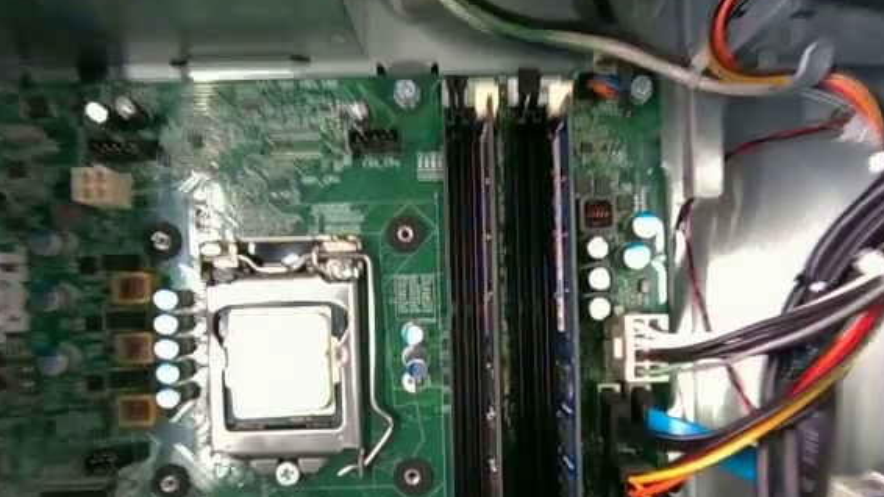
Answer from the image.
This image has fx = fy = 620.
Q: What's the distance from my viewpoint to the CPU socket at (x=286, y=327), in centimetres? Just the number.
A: 18.5
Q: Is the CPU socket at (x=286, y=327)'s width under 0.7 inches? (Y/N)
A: N
